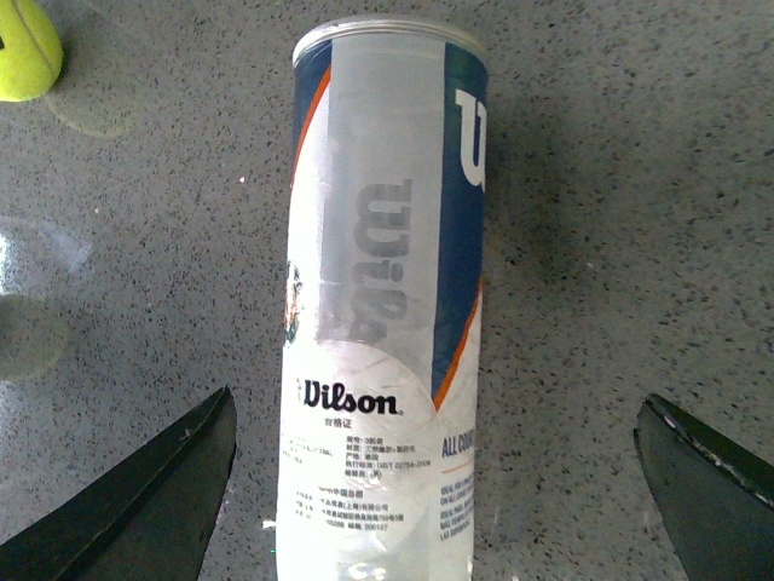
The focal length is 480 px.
1. Please estimate how far the can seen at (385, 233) lies ahead of the gripper tips along its pointing axis. [cm] Digits only.
5.6
2. Where is the can vertically relative to where my hand is pointing, in the wrist camera image (cm)?
up: 1.5
